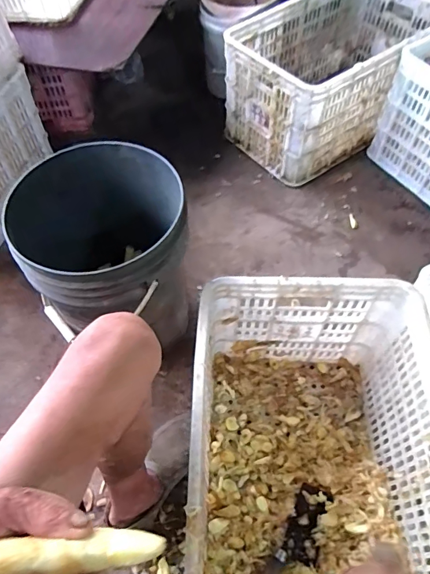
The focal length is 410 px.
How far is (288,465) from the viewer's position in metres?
0.776

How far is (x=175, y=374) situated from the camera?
35.98 inches

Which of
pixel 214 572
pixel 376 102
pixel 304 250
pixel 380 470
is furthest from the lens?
pixel 376 102

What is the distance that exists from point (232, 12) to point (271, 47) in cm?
15.6

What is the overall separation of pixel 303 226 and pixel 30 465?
0.969 meters

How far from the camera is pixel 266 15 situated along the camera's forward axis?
50.63 inches

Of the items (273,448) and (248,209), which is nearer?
(273,448)

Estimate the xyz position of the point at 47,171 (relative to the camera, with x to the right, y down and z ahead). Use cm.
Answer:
(-31.1, -21.0, 78.0)

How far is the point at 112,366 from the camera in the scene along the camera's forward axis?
16.19 inches

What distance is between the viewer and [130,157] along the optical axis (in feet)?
2.617

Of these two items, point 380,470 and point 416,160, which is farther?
point 416,160

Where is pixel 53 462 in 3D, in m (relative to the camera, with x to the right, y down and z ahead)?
(-0.167, 0.181, 0.396)

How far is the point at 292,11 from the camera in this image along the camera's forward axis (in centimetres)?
132.2

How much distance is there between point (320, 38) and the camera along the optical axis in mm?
1514

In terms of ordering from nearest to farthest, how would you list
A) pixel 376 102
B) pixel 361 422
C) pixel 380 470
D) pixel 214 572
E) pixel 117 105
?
pixel 214 572
pixel 380 470
pixel 361 422
pixel 376 102
pixel 117 105

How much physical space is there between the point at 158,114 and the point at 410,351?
48.79 inches

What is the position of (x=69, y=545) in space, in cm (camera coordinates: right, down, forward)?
(-9.9, 17.7, 25.6)

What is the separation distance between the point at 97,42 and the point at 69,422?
110.5cm

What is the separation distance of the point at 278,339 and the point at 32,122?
913 mm

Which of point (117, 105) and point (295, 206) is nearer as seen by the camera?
point (295, 206)

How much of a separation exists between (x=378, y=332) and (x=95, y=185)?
62.0 cm

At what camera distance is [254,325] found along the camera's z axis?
80.9cm

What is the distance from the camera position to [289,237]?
116.9 cm
